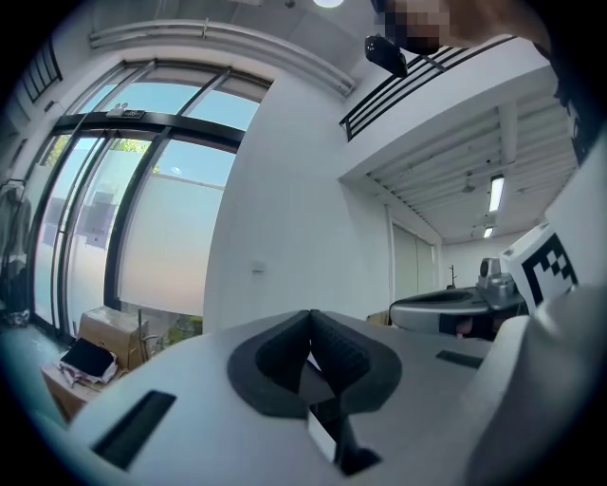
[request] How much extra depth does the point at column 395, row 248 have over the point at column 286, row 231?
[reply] About 1.25 metres
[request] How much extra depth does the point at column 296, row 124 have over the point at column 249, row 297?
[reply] About 0.52 metres
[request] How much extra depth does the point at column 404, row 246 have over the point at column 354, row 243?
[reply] About 1.06 metres
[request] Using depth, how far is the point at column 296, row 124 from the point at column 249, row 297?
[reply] About 1.98 metres
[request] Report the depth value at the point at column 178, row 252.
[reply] About 0.98 metres
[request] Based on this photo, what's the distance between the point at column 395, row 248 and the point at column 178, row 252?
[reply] About 3.18 metres
